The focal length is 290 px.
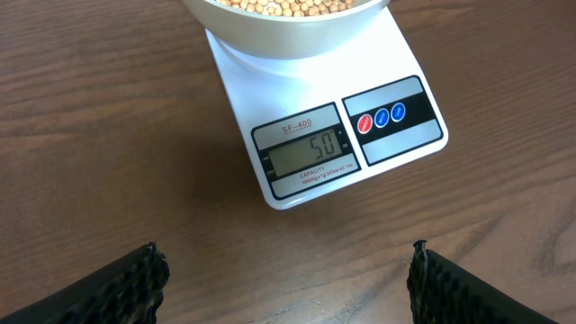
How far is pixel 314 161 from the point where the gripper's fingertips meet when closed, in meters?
0.126

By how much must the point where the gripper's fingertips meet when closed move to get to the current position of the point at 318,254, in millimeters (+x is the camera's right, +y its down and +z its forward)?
(21, 33, 118)

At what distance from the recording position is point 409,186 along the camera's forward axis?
23.0 centimetres

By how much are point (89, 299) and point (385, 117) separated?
0.210m

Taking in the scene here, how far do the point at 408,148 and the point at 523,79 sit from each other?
14.3 centimetres

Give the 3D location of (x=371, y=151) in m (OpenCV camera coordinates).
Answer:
(0.061, -0.008, 0.220)

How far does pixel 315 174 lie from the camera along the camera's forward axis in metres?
0.214

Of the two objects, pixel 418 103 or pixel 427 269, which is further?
pixel 418 103

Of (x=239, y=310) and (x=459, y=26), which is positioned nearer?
(x=239, y=310)

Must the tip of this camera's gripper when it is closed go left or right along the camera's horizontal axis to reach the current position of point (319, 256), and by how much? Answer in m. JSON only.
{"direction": "right", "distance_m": 0.022}

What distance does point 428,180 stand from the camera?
23.2 centimetres

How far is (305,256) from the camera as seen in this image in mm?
213

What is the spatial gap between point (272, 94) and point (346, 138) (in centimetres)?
6.5

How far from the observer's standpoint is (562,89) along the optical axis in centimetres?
26.1

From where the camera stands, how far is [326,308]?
0.671 feet

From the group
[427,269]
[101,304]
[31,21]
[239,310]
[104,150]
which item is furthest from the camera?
[31,21]

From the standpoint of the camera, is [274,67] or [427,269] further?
[274,67]

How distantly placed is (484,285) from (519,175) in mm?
221

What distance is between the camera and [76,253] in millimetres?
204

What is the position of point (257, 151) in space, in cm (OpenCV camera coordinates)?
(-2.4, -0.8, 21.2)

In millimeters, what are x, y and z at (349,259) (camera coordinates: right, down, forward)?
(43, 71, 214)

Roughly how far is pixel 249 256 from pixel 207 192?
0.186ft

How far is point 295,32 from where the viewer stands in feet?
0.497

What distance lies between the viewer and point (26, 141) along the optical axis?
0.728 feet

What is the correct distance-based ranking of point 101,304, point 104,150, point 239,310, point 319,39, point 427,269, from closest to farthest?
point 101,304 → point 427,269 → point 319,39 → point 239,310 → point 104,150

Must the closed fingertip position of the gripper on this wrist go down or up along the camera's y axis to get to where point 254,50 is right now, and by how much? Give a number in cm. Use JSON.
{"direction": "up", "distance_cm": 10.2}

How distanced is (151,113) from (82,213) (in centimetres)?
8.9
